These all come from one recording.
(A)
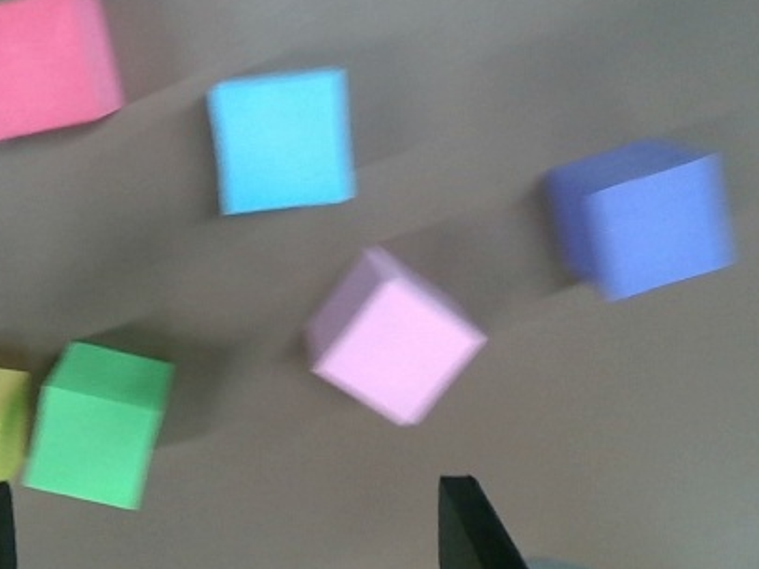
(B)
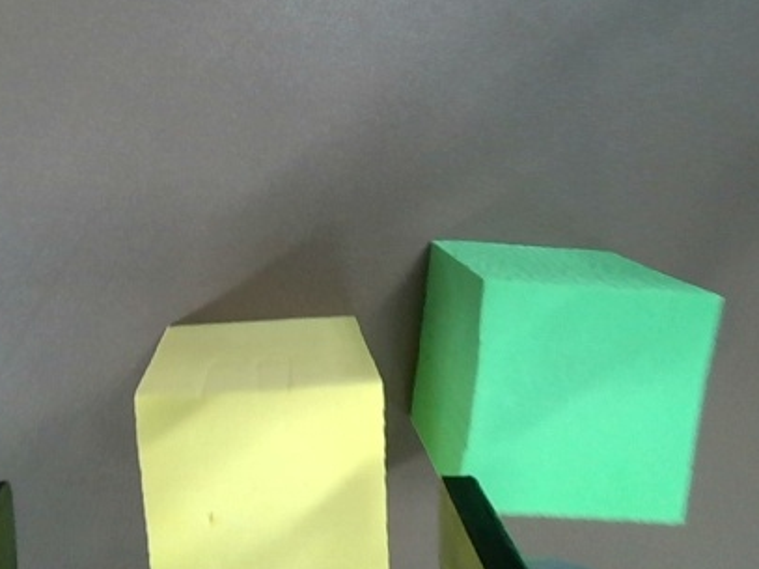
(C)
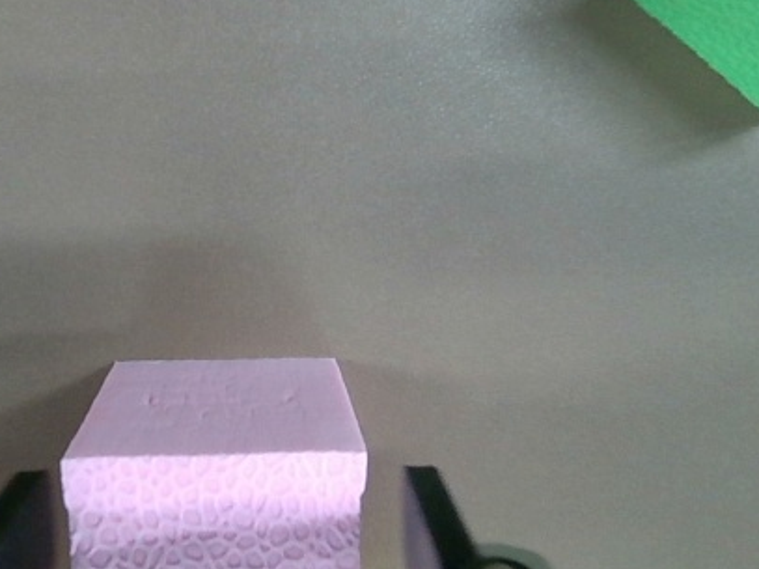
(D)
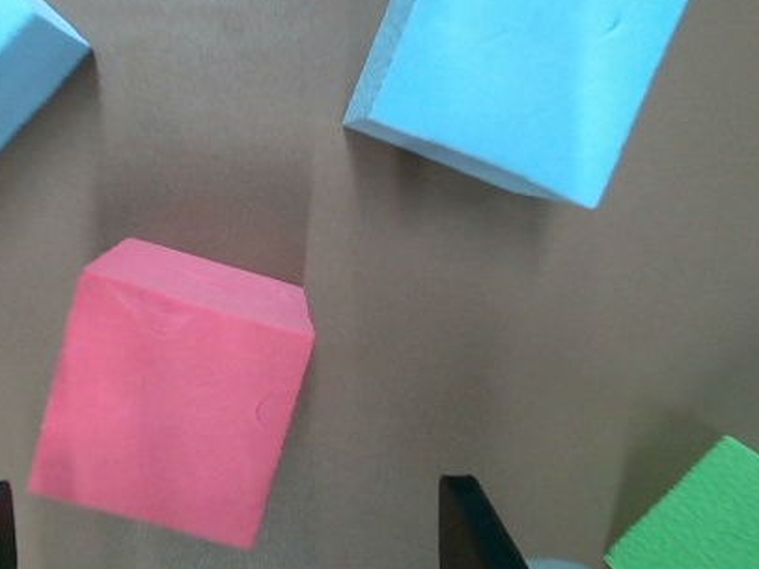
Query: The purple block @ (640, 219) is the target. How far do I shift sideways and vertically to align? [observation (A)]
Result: Right by 19.5 cm and up by 4.2 cm
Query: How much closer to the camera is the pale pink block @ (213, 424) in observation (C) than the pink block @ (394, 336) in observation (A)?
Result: 21.8 cm
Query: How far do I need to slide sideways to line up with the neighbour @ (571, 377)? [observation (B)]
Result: Right by 8.5 cm
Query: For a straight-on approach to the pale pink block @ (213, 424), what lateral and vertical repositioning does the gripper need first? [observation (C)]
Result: Left by 0.2 cm and up by 2.1 cm
